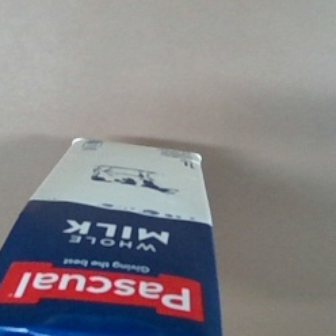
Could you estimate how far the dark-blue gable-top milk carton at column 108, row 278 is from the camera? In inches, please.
5.7 inches

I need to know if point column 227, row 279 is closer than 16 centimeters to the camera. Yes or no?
No

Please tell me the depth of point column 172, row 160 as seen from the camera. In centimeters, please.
28.2 centimeters

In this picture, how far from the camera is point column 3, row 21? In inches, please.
13.8 inches

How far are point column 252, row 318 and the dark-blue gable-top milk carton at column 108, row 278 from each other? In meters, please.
0.276 meters

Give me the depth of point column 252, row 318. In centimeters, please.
39.6 centimeters

